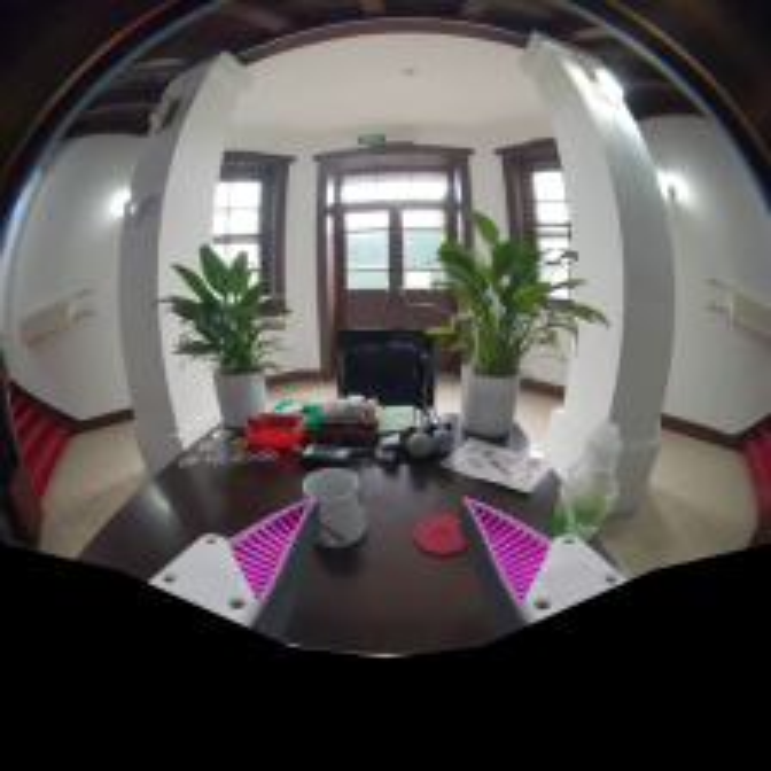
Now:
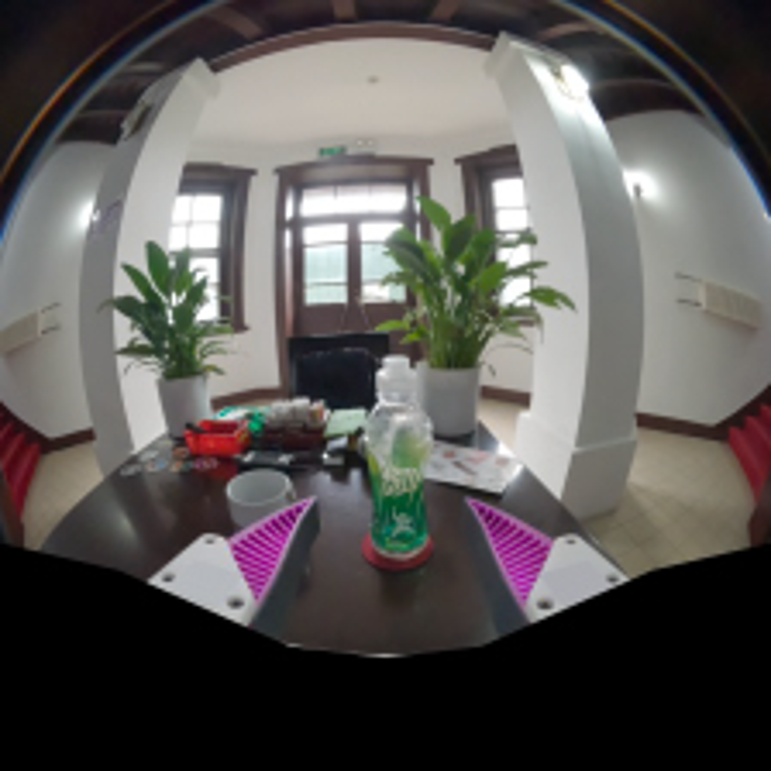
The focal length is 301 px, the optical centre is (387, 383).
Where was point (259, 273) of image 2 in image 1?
[301, 259]
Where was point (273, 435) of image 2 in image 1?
[330, 430]
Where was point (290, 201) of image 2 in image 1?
[331, 187]
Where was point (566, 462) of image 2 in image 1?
[593, 462]
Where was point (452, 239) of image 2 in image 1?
[500, 257]
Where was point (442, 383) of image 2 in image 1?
[485, 389]
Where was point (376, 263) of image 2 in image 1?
[418, 250]
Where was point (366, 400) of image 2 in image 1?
[413, 396]
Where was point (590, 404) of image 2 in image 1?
[619, 408]
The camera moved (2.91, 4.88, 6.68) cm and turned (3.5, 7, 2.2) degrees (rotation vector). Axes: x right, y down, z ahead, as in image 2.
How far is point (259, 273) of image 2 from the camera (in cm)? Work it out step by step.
Match in image 1: (301, 259)
Lens distortion: too large to triangulate
Estimated depth: about 316.5 cm
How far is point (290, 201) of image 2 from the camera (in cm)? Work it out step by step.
Match in image 1: (331, 187)
Lens distortion: too large to triangulate
Estimated depth: about 308.7 cm
